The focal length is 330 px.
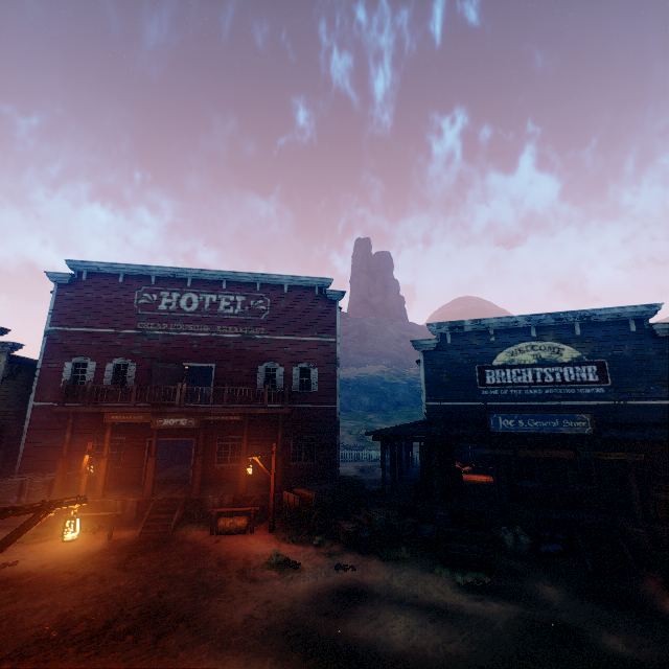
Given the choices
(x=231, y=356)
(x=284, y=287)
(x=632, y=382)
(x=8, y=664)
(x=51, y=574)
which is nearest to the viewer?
(x=8, y=664)

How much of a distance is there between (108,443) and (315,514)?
9864 mm

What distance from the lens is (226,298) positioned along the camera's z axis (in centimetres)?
2006

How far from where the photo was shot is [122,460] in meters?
17.2

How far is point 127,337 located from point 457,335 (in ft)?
58.0

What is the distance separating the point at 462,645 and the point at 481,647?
37 cm

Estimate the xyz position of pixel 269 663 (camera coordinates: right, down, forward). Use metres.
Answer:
(-1.23, 6.19, 6.30)

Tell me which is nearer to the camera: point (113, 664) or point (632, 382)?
point (113, 664)

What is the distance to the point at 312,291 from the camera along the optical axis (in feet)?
69.2

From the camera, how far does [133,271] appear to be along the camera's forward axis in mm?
19312

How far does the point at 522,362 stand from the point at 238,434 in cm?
1475

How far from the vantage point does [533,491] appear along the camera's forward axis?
13812mm

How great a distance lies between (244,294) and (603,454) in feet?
60.5

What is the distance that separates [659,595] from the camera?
8.72 m

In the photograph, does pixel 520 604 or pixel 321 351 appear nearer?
pixel 520 604

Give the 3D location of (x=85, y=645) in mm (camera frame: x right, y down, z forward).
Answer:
(-5051, 6301, 6777)

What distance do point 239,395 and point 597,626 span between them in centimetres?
1632

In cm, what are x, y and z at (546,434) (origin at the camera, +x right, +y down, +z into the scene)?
(786, 371, 1242)

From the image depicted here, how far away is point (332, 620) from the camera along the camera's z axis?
7629mm

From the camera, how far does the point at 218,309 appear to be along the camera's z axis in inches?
781

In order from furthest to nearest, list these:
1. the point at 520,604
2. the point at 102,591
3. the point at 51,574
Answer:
the point at 51,574 > the point at 102,591 > the point at 520,604

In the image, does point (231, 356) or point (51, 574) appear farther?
point (231, 356)

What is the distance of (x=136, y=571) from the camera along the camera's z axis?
9.94 m
